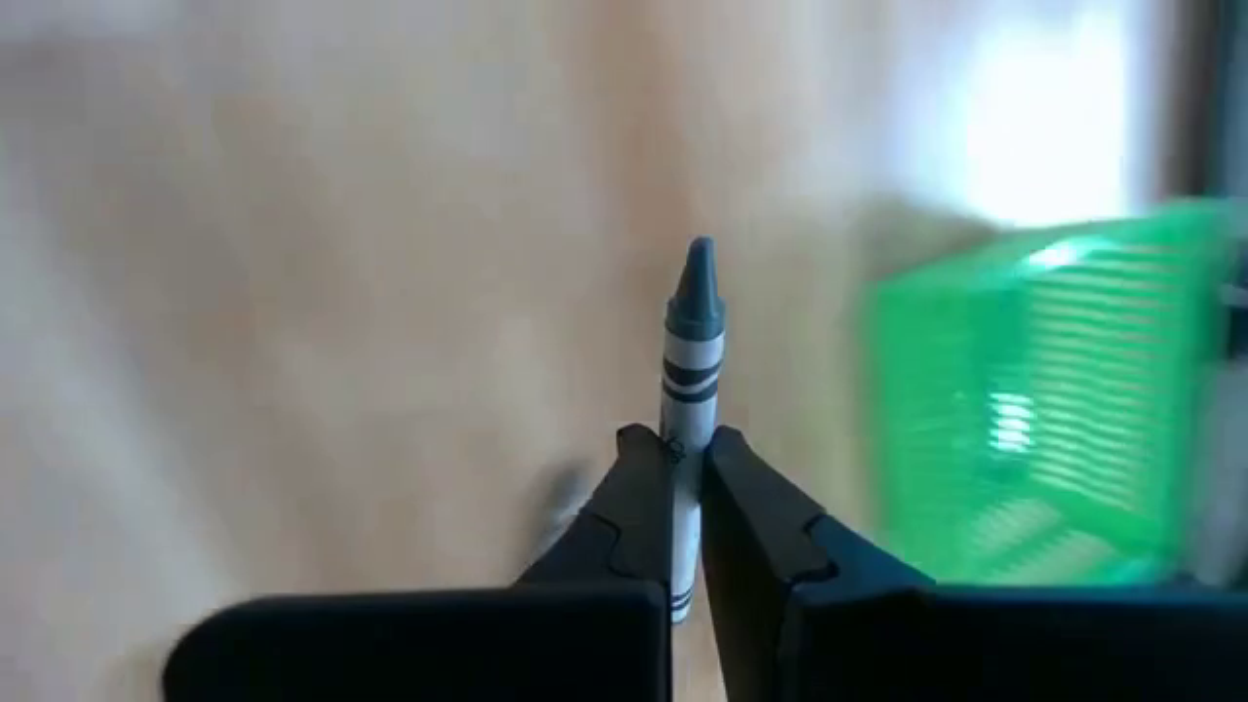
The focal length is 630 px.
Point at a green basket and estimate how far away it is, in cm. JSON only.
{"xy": [1046, 334], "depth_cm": 26.6}
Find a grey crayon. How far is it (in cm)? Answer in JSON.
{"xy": [695, 305], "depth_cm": 8.2}
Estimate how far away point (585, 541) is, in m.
0.07
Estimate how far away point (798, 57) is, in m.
0.20
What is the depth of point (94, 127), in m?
0.14
